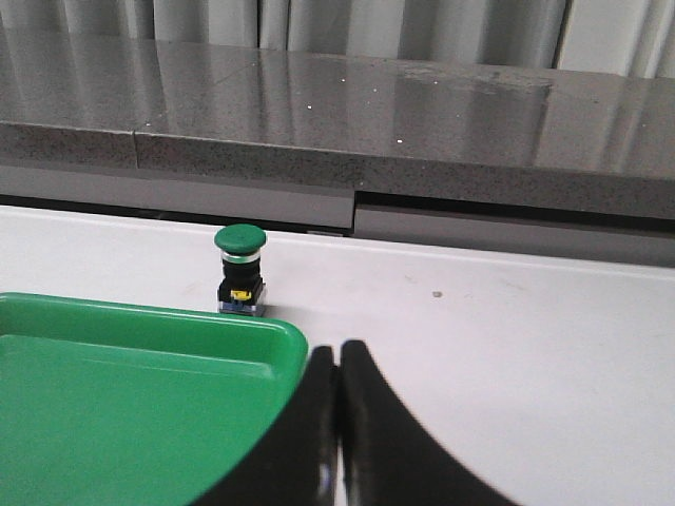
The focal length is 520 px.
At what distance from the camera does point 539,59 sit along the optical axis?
3.384ft

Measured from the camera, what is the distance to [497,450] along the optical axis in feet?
1.053

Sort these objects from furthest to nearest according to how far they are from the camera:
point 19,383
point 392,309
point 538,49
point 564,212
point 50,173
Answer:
point 538,49 > point 50,173 > point 564,212 > point 392,309 > point 19,383

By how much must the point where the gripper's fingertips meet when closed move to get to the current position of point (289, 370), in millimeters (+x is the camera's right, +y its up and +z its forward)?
(-33, -56, 234)

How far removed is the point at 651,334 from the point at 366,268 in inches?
9.67

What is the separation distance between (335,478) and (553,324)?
1.364 feet

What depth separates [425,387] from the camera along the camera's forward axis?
36.5 centimetres

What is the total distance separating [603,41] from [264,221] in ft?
2.730

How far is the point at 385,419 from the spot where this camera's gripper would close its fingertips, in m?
0.036

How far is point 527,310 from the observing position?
0.453 m

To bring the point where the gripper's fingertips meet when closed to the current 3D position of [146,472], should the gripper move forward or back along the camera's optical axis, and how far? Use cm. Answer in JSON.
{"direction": "forward", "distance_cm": 17.5}

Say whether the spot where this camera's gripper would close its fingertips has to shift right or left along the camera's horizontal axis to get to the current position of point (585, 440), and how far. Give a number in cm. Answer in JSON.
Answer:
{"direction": "right", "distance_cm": 15.6}

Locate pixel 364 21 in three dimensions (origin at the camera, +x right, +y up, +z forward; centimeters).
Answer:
(5.6, 40.4, 96.3)

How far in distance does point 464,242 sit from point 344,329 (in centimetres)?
19.8

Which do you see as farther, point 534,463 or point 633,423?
point 633,423

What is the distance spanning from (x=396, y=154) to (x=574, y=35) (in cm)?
72.7

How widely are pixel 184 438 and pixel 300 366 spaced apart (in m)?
0.081

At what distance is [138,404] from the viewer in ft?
1.099

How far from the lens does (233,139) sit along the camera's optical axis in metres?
0.517

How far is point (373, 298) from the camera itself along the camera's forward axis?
456 mm

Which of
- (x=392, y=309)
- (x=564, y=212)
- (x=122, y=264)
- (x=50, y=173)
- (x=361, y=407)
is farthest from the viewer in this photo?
(x=50, y=173)

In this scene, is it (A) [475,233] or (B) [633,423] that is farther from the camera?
(A) [475,233]

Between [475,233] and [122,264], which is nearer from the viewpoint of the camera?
[122,264]

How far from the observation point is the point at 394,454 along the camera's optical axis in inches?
2.81

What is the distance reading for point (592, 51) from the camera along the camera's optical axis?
1024 millimetres

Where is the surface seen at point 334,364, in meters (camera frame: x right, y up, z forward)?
(0.000, -0.024, 0.102)

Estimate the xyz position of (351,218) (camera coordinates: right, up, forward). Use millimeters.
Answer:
(19, 24, 553)
